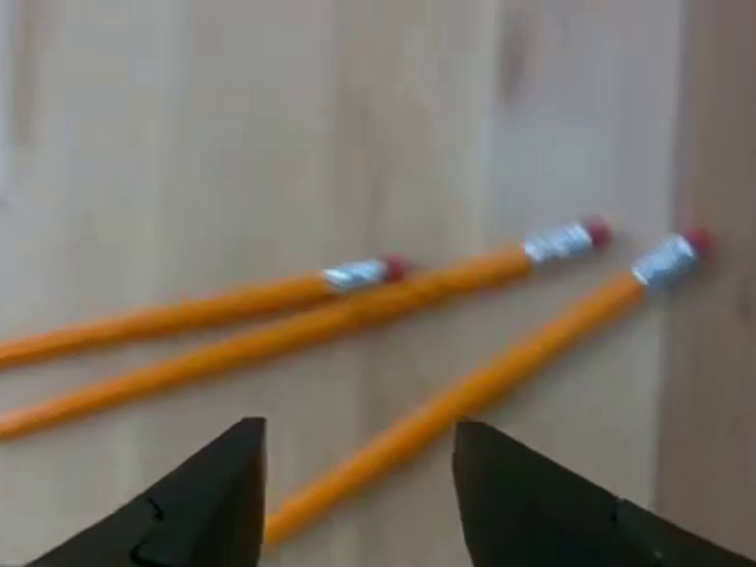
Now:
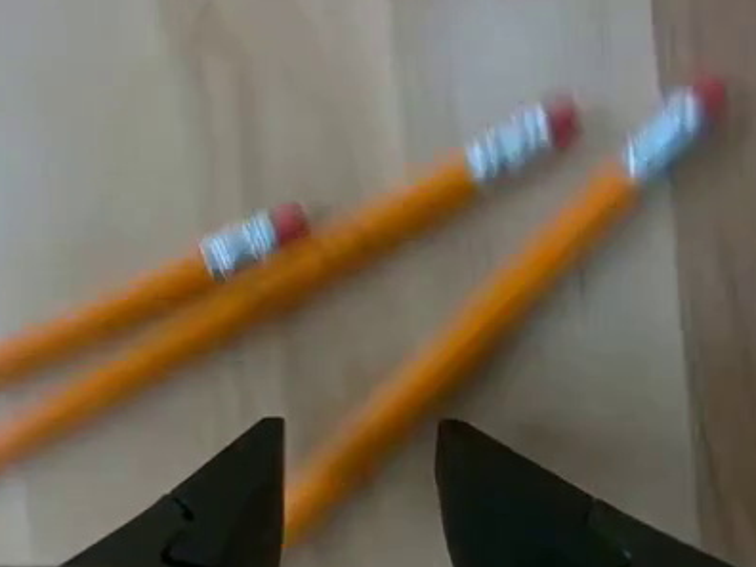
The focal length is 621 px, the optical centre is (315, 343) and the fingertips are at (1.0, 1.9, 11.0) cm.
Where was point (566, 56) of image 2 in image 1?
[606, 192]
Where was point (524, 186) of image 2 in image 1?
[561, 277]
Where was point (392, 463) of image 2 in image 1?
[430, 453]
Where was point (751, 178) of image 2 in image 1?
[721, 303]
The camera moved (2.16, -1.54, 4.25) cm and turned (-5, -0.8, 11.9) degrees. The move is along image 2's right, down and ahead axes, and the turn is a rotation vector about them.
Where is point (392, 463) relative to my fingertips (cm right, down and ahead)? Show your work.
Same point in image 1: (430, 453)
Lens distortion: small
With the camera's turn undone = (430, 453) rotated by (5, 0.8, -11.9) degrees = (452, 372)
Disparity in y = 372 - 463 = -91 px
Pixels from centre = 372 - 343 = 29 px
Depth = (focal length * move down - pixels from centre * move ahead) / disparity = (621 * (-1.54) - 29 * 4.25) / (-91) = (-956.34 - 123.25) / (-91) = -1079.59 / (-91) = 11.9 cm
Right of the camera = (x - centre x) * depth / focal length = (392 - 315) * 11.9 / 621 = 1.5 cm
Down from the camera = (y - centre y) * depth / focal length = (463 - 343) * 11.9 / 621 = 2.3 cm
From the fingertips = (right, down, depth) - fingertips = (1.5, 2.3, 11.9) - (1.0, 1.9, 11.0) = (0.5, 0.4, 0.9) cm
Between the fingers? maybe
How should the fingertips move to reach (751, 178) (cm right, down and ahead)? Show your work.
Same point in image 1: (721, 303)
Lens distortion: small
With the camera's turn undone = (721, 303) rotated by (5, 0.8, -11.9) degrees = (717, 162)
Disparity in x = 717 - 751 = -34 px
Pixels from centre = 717 - 315 = 402 px
Depth = (focal length * move right - pixels from centre * move ahead) / disparity = (621 * 2.16 - 402 * 4.25) / (-34) = (1341.36 - 1708.5) / (-34) = -367.14 / (-34) = 10.8 cm
Right of the camera = (x - centre x) * depth / focal length = (751 - 315) * 10.8 / 621 = 7.6 cm
Down from the camera = (y - centre y) * depth / focal length = (178 - 343) * 10.8 / 621 = -2.9 cm
From the fingertips = (right, down, depth) - fingertips = (7.6, -2.9, 10.8) - (1.0, 1.9, 11.0) = (6.6, -4.8, -0.2) cm
Between the fingers? no
